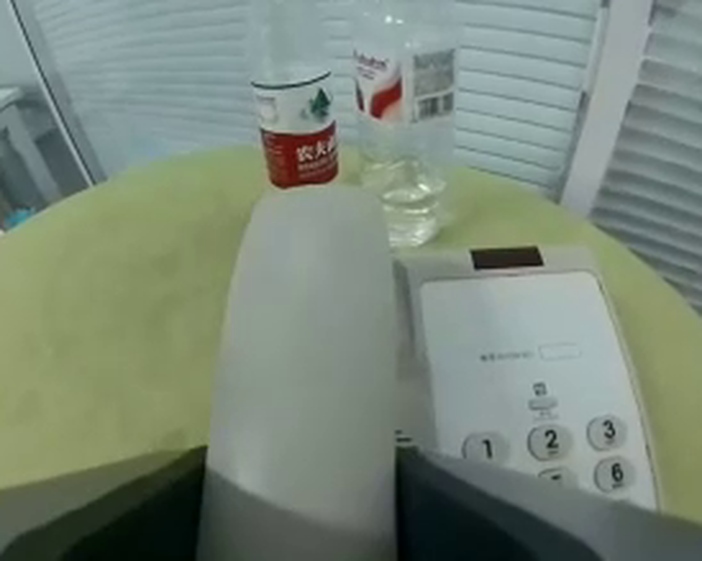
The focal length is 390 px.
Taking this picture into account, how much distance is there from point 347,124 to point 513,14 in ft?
0.795

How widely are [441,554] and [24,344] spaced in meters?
0.349

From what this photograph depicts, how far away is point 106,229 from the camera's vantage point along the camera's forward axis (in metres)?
0.363

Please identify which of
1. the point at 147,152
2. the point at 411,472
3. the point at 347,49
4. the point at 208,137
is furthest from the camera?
the point at 147,152

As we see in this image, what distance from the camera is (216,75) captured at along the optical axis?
527mm

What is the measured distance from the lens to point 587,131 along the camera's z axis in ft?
1.061

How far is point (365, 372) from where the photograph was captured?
0.329 ft

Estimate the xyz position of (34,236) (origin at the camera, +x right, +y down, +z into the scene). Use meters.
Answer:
(-0.370, -0.049, 0.363)

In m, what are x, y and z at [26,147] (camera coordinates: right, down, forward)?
(-0.918, -0.380, 0.838)

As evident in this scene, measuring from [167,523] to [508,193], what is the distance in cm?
38.6

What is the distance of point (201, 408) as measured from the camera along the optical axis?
226mm

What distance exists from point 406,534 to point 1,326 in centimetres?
38.4

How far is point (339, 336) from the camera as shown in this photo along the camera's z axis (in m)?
0.101

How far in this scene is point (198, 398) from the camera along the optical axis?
23.2 cm

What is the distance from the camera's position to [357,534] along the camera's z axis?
83 millimetres

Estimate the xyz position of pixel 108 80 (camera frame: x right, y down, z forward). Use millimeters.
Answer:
(-496, -419, 649)

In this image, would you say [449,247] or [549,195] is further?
[549,195]

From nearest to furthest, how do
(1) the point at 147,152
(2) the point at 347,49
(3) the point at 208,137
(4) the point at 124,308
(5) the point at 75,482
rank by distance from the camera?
1. (5) the point at 75,482
2. (4) the point at 124,308
3. (2) the point at 347,49
4. (3) the point at 208,137
5. (1) the point at 147,152

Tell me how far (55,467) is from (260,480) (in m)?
0.211

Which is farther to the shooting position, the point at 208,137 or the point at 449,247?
the point at 208,137

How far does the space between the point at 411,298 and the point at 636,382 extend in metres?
0.123

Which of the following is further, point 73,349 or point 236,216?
point 236,216

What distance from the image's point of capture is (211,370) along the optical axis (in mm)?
246
